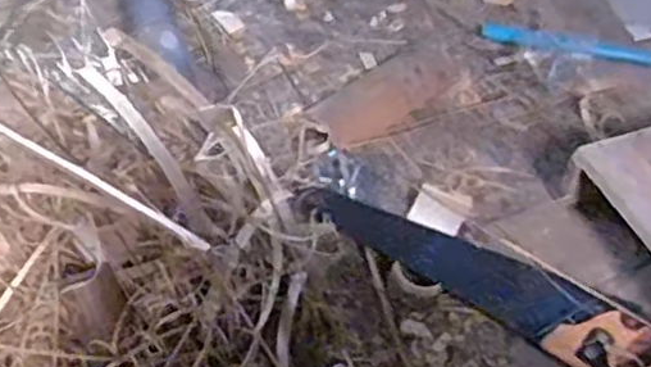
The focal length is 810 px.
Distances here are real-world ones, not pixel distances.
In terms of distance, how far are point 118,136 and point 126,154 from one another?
2.2cm

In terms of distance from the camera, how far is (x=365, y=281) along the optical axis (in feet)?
3.06

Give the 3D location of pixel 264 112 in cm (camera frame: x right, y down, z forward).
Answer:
(-8.5, -9.4, 109.7)

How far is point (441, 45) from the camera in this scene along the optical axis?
1207mm

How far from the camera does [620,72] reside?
3.912 feet

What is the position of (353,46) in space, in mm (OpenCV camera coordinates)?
(35, -195, 1208)

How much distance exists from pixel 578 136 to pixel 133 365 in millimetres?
701

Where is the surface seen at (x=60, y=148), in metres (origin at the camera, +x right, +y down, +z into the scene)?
(-0.250, -0.034, 0.745)

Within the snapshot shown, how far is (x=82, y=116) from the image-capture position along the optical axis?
0.78 meters

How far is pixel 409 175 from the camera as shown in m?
1.05

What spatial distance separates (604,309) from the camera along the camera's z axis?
897 millimetres

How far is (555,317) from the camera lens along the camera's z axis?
900 mm

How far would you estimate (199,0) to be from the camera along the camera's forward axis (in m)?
1.21

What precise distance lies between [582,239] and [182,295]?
519mm

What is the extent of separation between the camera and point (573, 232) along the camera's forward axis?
3.353 feet
